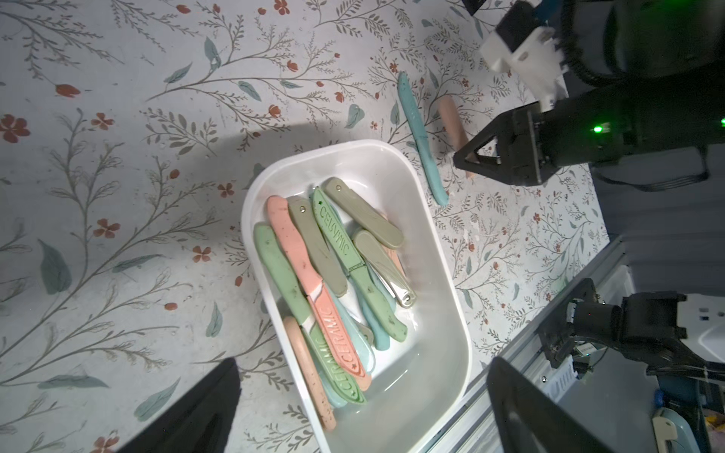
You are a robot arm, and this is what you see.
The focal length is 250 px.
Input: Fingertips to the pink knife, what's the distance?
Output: 166 mm
